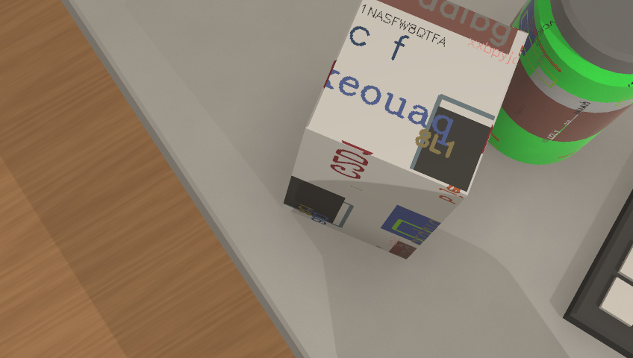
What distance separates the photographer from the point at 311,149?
1.328ft

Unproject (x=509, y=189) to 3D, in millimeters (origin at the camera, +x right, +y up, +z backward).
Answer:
(91, -5, -516)

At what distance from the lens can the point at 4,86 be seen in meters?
1.316

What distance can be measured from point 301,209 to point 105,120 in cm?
86.6

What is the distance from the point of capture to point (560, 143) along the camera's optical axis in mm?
481

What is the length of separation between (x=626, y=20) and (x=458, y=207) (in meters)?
0.144

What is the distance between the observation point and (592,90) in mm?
417

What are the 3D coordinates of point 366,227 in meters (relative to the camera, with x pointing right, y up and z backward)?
(0.022, -0.021, -0.477)

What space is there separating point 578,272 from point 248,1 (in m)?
0.203

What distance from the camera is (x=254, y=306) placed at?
127.7cm

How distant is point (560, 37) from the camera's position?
408mm

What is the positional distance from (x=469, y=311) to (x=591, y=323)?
0.055 m

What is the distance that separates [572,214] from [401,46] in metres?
0.164

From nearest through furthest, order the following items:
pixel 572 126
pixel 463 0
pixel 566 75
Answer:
pixel 566 75
pixel 572 126
pixel 463 0

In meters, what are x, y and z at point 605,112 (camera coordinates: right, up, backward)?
(0.117, 0.027, -0.440)

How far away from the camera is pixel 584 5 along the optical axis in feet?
1.294

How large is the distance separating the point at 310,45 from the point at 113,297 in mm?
800

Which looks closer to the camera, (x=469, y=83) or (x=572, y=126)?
(x=469, y=83)

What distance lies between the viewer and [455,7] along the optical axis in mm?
401

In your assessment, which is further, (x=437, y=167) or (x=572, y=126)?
(x=572, y=126)

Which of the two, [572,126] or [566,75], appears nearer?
[566,75]

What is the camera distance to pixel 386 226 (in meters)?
0.463

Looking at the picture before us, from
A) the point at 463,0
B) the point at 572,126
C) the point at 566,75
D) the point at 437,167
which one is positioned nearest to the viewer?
the point at 437,167
